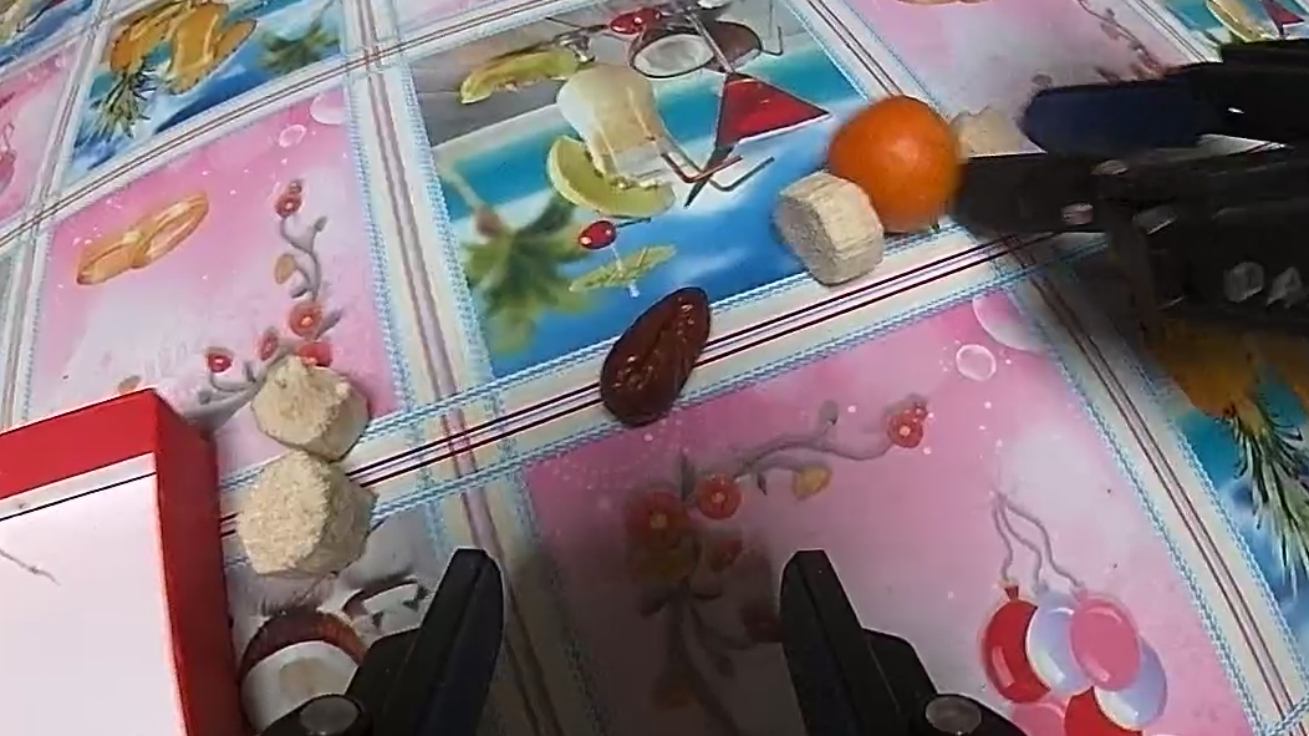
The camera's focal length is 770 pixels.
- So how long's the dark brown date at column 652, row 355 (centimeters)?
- 3.1 centimeters.
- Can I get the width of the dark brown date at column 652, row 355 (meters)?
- 0.016 meters
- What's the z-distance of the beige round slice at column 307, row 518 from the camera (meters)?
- The depth is 0.138 meters.
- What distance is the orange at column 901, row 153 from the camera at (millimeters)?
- 158 millimeters, roughly.
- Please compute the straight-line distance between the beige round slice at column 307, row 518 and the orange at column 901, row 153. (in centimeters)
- I get 14.6 centimeters.
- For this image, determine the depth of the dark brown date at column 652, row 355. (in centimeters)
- That's 15.4 centimeters.
